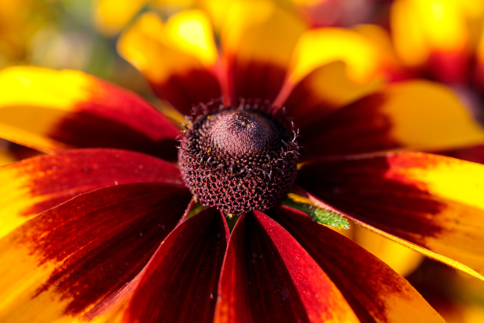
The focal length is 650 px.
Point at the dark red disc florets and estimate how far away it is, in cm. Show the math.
Position in the image: (239, 156)
Opposite edges: (180, 147), (296, 165)
Size in pixels = √((296 − 180)² + (165 − 147)²) = 117 px
True size ≈ 1.8 cm
Distance from the camera = focal length × true size / size in pixels = 650 × 1.8 / 117 = 10.0 cm
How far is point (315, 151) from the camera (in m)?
0.113
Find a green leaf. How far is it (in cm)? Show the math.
Position in the image: (317, 212)
Opposite edges: (286, 199), (349, 226)
Size in pixels = √((349 − 286)² + (226 − 199)²) = 69 px
True size ≈ 1.0 cm
Distance from the camera = focal length × true size / size in pixels = 650 × 1.0 / 69 = 9.4 cm
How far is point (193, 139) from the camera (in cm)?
10.1
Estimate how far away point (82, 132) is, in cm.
10.8
